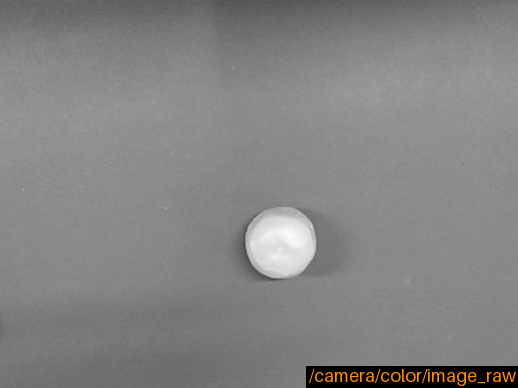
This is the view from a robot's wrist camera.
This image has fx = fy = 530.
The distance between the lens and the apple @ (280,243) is 547 millimeters.
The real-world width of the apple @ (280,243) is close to 77 millimeters.
